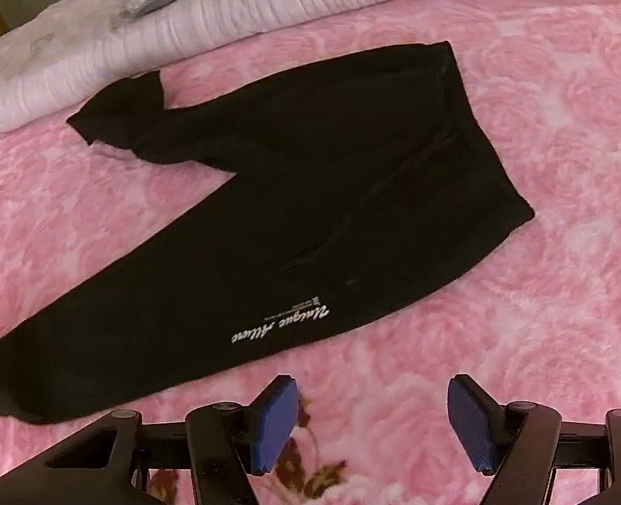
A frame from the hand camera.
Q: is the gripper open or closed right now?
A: the gripper is open, with a gap between its two fingers.
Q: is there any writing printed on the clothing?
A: yes, there's white writing printed on it.
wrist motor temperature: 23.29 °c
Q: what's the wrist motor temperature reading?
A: the wrist motor is at 23.29 °c.
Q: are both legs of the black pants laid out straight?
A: no, one leg is stretched out but the other is bunched up and folded near its end.
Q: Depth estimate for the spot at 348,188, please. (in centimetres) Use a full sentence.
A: From the look of it, the spot at 348,188 is 52.3 cm from the camera.
